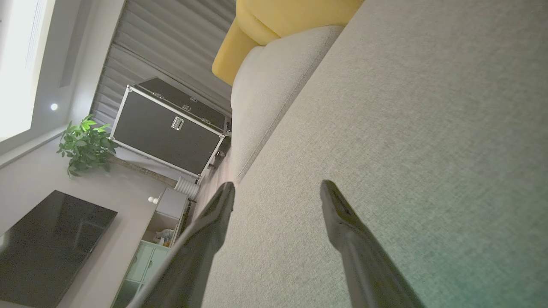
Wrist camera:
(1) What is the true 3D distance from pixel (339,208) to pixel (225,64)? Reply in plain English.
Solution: Best guess: 2.89 metres.
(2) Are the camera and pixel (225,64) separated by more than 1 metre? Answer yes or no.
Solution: yes
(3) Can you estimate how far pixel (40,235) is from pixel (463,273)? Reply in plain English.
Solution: They're about 3.02 metres apart.
